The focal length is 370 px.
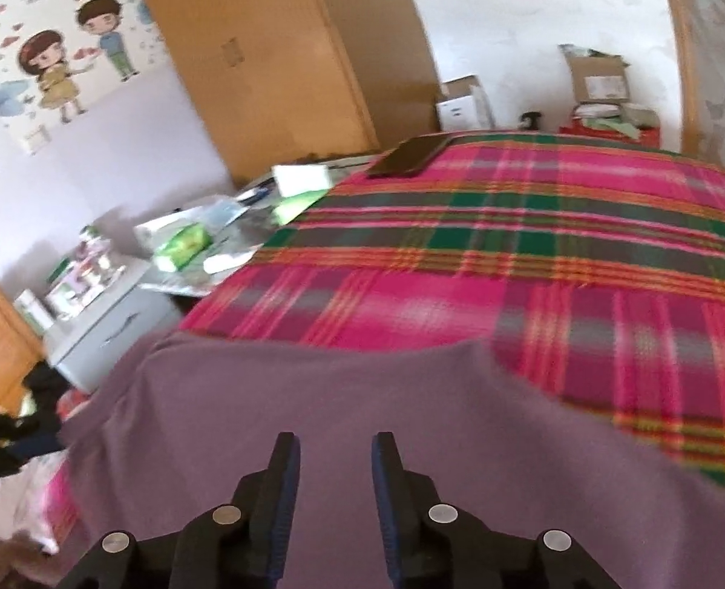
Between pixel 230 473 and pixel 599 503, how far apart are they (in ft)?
0.618

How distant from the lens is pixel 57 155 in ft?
3.174

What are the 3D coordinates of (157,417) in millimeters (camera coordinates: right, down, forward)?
(-144, 83, 223)

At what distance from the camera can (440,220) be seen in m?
0.354

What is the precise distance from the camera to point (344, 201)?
0.449m

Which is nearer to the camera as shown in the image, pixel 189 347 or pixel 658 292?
pixel 658 292

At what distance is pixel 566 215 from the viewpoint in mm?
307

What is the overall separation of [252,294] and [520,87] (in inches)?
52.20

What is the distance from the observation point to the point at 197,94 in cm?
129.1

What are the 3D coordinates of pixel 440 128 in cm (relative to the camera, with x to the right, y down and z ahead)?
(31.0, -66.4, 135.6)

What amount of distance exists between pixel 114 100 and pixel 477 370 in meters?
1.605

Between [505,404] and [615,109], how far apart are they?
1.183 m

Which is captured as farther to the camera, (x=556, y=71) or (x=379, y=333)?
(x=556, y=71)

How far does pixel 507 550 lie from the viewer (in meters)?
0.061

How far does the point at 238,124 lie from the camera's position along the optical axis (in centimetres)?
130.8

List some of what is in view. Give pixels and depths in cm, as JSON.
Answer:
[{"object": "tall wooden wardrobe", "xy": [281, 45], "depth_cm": 95.3}, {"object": "pink plaid bed cover", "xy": [584, 245], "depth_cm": 26.9}]

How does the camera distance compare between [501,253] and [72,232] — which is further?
[72,232]

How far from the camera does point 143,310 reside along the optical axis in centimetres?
93.2
